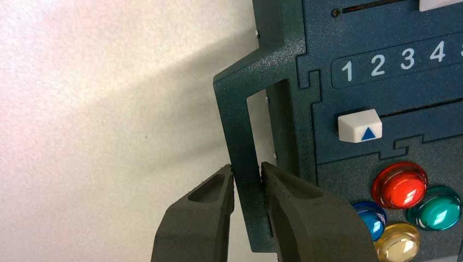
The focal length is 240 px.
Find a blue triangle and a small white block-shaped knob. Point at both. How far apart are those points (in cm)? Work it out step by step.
Blue triangle: pixel (368, 136), depth ~ 12.0 cm
Small white block-shaped knob: pixel (361, 124), depth ~ 11.9 cm
Difference across the image ~ 0.8 cm
Depth difference = 12.0 - 11.9 = 0.1 cm
Distance = sqrt(difference across the image**2 + depth difference**2) = sqrt(0.8**2 + 0.1**2) = 0.8 cm
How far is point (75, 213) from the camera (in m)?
0.243
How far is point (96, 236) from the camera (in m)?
0.255
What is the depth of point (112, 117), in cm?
20.8
